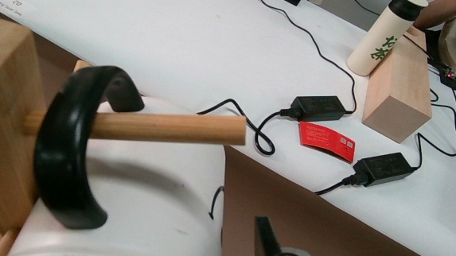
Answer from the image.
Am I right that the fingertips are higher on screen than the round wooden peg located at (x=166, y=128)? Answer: no
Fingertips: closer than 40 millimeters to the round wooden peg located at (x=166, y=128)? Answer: no
